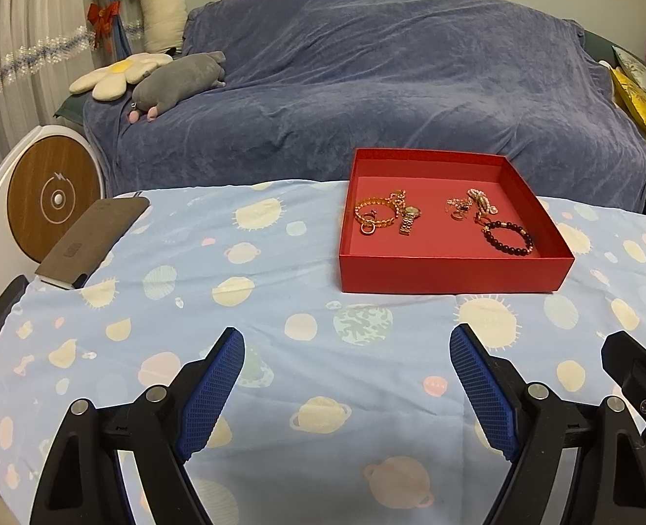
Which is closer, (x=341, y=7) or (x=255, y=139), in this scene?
(x=255, y=139)

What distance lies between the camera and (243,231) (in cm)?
37.6

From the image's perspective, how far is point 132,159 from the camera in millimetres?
910

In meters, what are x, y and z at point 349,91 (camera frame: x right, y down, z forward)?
(0.077, -0.549, 0.858)

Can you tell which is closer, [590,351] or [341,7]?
[590,351]

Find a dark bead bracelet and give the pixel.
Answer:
(508, 238)

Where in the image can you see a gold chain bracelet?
[376, 212]

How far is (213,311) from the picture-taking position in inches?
11.26

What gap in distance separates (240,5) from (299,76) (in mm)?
621

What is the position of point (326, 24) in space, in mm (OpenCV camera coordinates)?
(-10, -967, 955)

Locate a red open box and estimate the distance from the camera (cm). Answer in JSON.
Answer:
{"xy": [450, 273], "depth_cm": 25.8}

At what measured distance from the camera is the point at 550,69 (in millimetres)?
820

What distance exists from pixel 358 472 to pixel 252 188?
396 mm

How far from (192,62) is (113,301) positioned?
43.43 inches

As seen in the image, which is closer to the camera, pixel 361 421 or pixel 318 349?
pixel 361 421

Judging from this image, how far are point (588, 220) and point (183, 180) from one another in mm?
1095

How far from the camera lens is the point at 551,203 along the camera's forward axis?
382 millimetres

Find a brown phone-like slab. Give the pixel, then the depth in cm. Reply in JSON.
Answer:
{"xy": [95, 236], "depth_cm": 38.5}

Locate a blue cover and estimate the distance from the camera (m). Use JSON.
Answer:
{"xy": [372, 85], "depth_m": 0.887}

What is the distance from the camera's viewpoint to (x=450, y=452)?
0.174 m

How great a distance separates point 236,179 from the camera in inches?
35.79

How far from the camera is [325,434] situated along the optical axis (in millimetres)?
197

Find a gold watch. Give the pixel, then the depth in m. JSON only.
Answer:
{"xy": [409, 219], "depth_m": 0.351}
